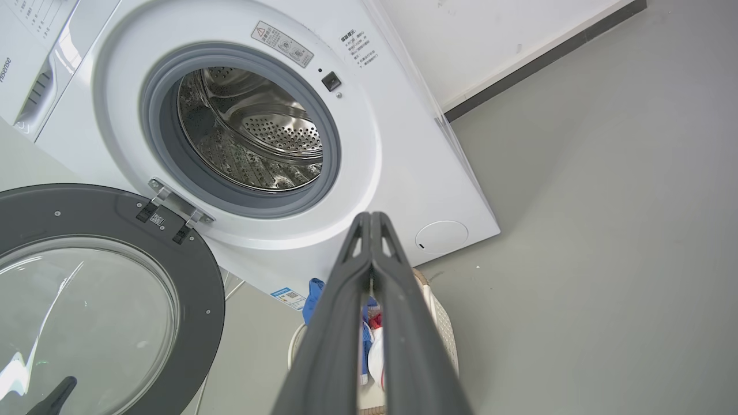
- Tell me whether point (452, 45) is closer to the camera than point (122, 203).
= nope
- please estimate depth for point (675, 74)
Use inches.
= 24.7
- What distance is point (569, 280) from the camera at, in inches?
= 20.0
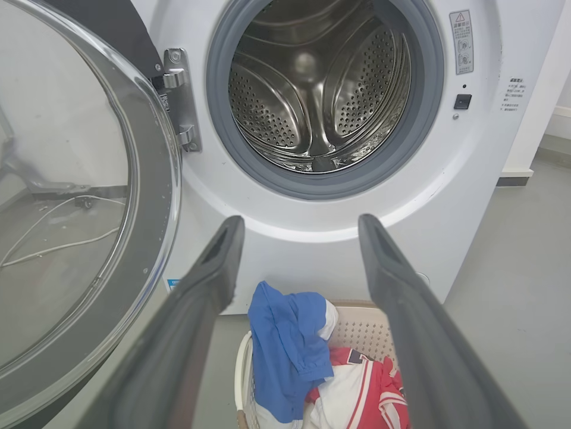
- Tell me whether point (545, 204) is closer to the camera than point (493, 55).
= nope
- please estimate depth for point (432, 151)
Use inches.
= 18.4
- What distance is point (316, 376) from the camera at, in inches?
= 18.6
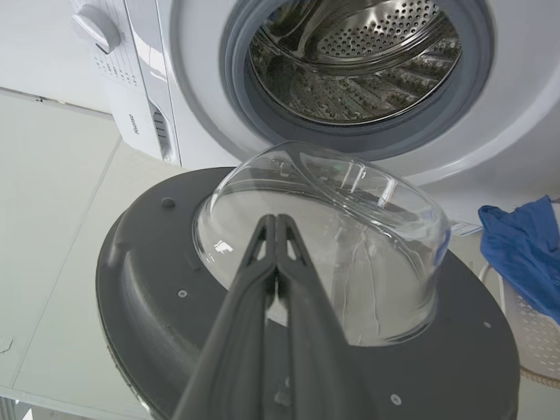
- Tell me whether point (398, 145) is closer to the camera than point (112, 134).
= yep
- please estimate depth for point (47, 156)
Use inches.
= 52.6
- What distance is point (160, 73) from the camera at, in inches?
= 15.8
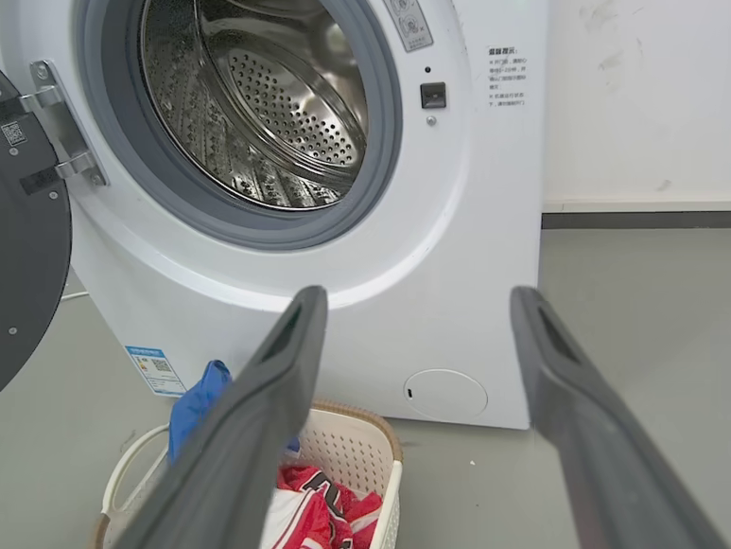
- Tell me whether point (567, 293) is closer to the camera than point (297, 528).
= nope
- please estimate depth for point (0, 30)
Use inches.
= 19.2
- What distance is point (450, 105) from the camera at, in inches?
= 16.4
